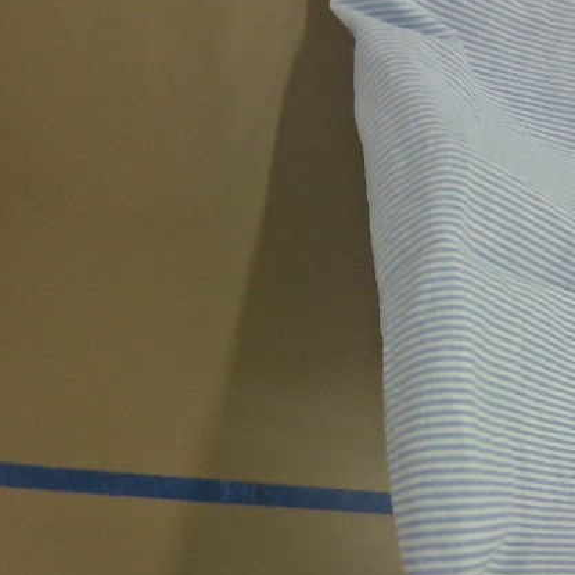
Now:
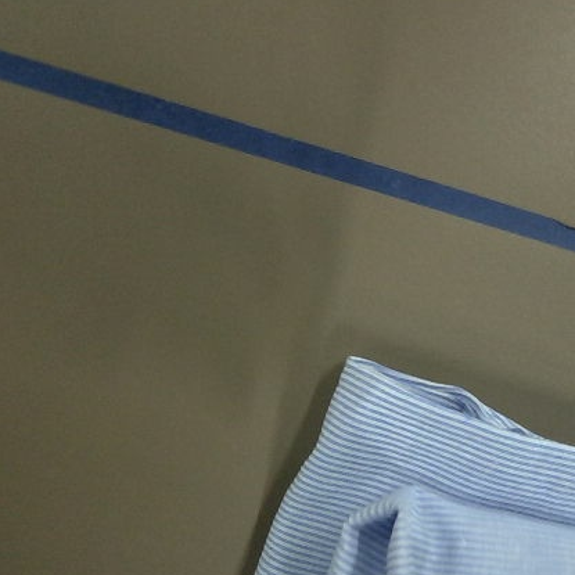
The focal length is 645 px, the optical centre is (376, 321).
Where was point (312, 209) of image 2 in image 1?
out of view
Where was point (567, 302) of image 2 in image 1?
out of view
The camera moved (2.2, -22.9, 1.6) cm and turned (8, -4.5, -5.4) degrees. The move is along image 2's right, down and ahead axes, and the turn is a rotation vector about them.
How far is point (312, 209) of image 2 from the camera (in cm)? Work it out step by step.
Same point in image 1: out of view, so can't triangulate
Estimated depth: about 24.0 cm
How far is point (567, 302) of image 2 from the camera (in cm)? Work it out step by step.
Same point in image 1: out of view, so can't triangulate
Estimated depth: about 25.3 cm
